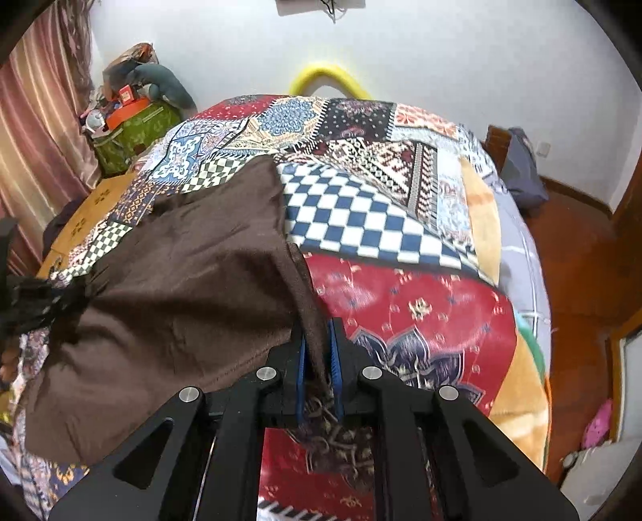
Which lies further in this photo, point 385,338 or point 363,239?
point 363,239

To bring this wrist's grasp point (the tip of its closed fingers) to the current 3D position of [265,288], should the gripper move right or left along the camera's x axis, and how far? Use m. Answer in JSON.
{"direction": "left", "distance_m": 0.029}

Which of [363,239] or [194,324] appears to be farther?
[363,239]

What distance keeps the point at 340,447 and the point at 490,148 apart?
0.76 meters

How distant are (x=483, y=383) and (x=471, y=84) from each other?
134.4 cm

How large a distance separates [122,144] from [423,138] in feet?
5.25

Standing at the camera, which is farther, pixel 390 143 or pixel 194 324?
pixel 390 143

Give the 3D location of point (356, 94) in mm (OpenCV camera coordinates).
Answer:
(215, -856, 1008)

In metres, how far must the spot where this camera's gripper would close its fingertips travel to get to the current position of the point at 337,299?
0.04

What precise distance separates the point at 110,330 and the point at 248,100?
25.49 inches

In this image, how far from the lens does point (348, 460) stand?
0.10m

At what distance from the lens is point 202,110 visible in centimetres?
127.4

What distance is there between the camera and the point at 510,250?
23.4 centimetres

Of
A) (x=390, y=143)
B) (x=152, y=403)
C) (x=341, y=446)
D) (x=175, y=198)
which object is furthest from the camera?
(x=390, y=143)

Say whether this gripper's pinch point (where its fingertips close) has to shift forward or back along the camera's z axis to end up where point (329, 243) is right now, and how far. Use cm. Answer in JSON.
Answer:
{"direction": "forward", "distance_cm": 6.1}

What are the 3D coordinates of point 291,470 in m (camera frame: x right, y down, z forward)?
(-0.013, 0.122, 0.110)

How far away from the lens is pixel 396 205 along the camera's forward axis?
0.19 m

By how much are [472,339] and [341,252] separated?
110mm

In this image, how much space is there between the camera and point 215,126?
49.2 centimetres

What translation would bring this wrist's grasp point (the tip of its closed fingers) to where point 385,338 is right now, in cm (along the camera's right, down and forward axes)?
(4.2, 0.7, 1.1)

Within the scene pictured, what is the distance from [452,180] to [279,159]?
0.817 ft

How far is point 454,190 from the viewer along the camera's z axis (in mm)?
291

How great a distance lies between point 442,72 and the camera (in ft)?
2.58

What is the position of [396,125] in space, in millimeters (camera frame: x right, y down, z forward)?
(155, -260, 388)

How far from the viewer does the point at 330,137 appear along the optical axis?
41.4 centimetres

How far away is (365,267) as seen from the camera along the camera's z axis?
0.559 feet

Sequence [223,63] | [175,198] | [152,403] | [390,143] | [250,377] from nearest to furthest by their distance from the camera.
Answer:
[250,377] < [152,403] < [175,198] < [390,143] < [223,63]
